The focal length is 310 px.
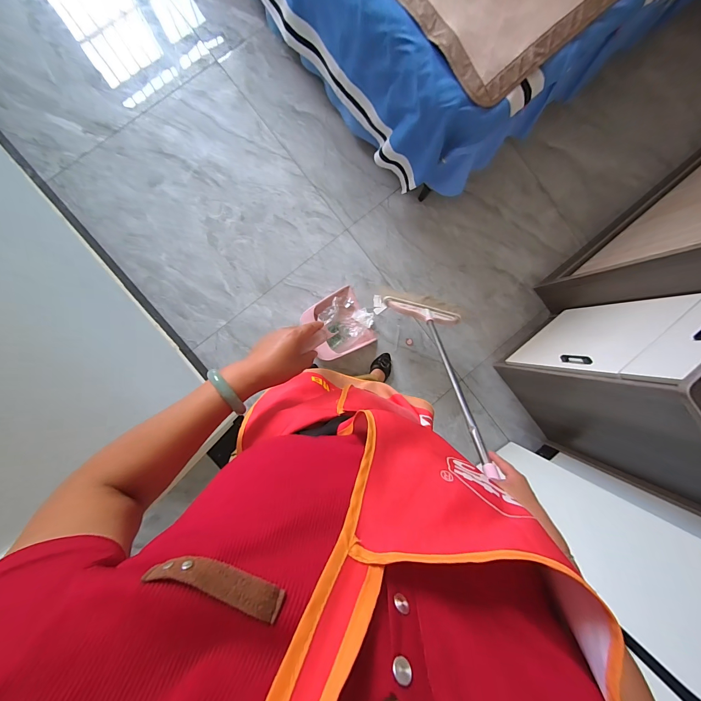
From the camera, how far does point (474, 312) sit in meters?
1.433

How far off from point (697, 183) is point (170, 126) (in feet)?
6.906

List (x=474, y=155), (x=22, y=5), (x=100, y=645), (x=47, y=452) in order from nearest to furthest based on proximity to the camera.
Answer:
1. (x=100, y=645)
2. (x=47, y=452)
3. (x=474, y=155)
4. (x=22, y=5)

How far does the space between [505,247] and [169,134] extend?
152.9cm

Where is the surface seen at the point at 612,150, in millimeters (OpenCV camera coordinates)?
(1230, -939, 1478)

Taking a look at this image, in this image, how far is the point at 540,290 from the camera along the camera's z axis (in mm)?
1443

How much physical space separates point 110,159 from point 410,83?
3.959ft

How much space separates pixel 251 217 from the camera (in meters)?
1.289

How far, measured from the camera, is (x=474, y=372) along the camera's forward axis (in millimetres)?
1457

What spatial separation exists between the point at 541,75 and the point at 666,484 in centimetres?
129.4

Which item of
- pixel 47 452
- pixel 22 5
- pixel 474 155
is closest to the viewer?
pixel 47 452

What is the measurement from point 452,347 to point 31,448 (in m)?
1.376

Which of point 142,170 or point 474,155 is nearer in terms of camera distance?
point 474,155

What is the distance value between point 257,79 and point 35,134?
36.53 inches

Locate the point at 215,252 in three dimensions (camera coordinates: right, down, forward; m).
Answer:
(-0.549, -0.395, 1.273)

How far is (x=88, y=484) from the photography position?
10.56 inches

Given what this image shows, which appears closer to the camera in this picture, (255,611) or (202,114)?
(255,611)

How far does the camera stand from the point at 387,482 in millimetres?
222

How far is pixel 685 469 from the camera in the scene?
2.935 ft

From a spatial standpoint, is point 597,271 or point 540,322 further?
point 540,322

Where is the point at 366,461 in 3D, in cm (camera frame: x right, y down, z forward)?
(1.2, 7.9, 22.5)

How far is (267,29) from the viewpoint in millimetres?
1272

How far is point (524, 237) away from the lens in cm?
147.4
